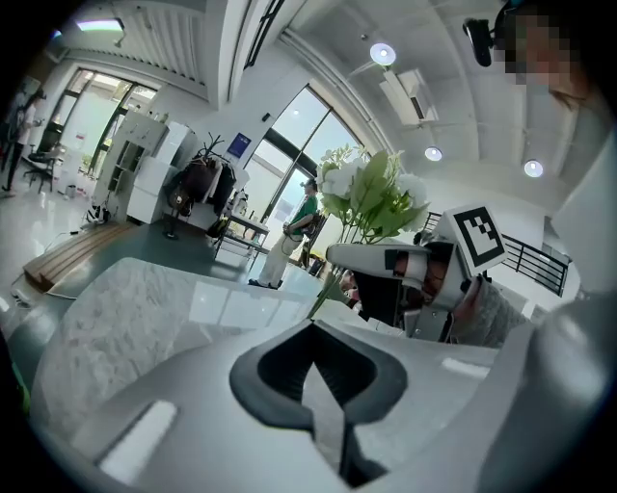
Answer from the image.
The range from the camera to the spot at column 258, row 230 is 2364mm.
Ranking the spot at column 233, row 232 and the spot at column 238, row 294 by depth, the farther comes out as the spot at column 233, row 232.
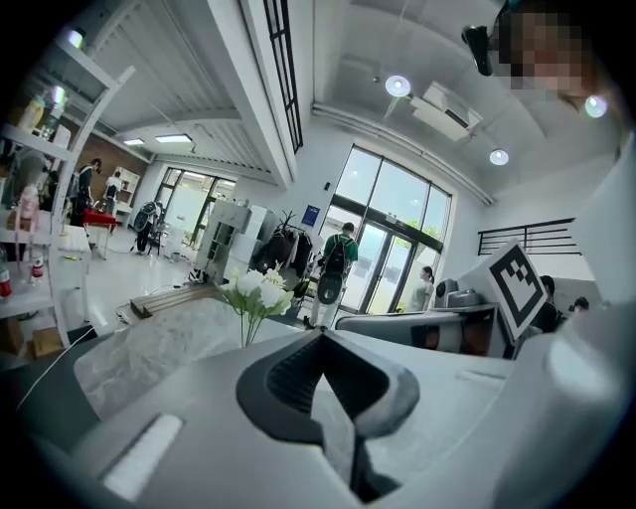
The range from the camera to the spot at column 221, row 282 is 2777mm.
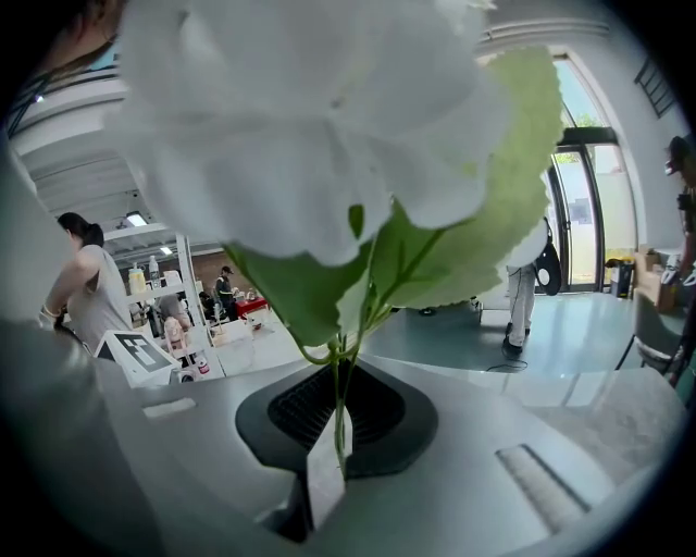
The range from the camera to the spot at column 483, row 304 is 1892mm.
